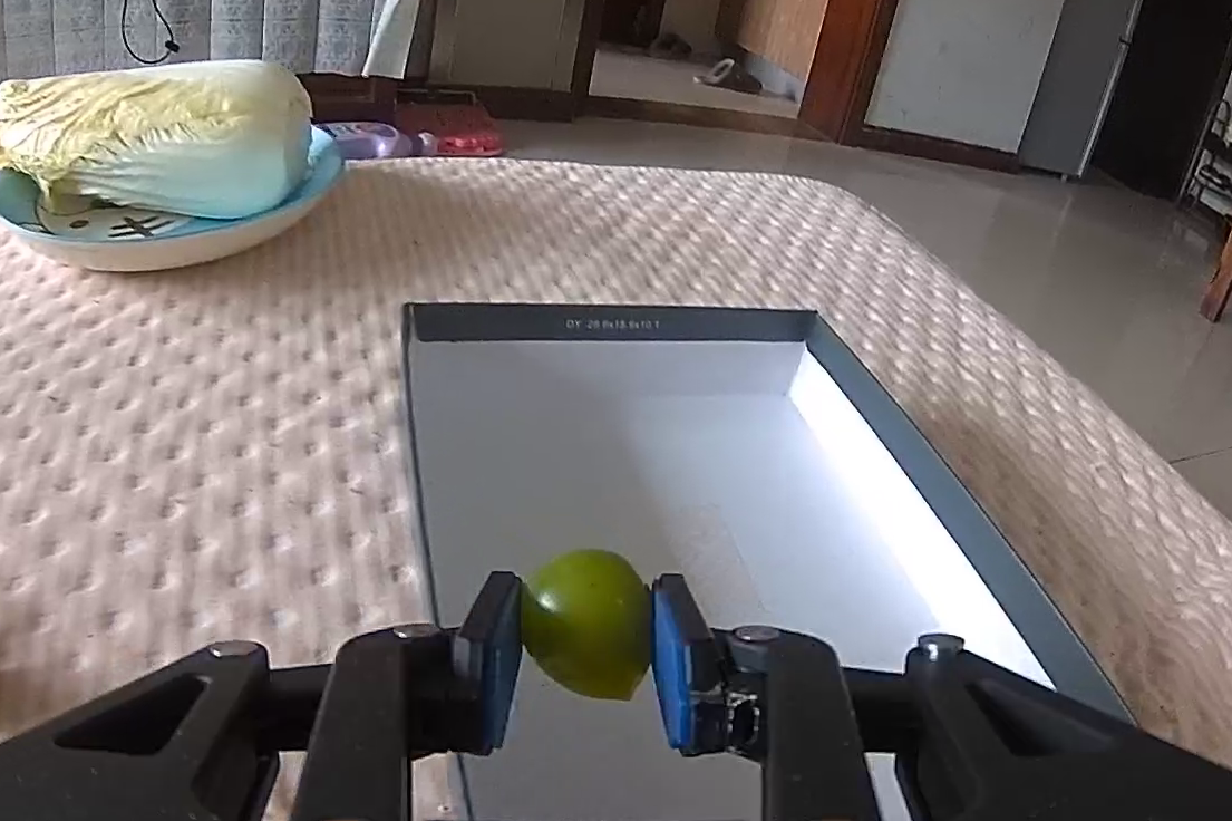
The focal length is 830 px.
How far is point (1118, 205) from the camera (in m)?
3.01
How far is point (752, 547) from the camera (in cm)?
27.6
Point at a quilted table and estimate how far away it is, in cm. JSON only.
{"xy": [88, 424], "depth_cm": 27.2}
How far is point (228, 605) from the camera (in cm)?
22.3
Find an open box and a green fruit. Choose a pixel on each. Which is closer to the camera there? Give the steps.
Open box: pixel (701, 481), depth ≈ 30.1 cm
Green fruit: pixel (587, 637), depth ≈ 12.9 cm
Compare the depths: 12.9 < 30.1
Answer: green fruit
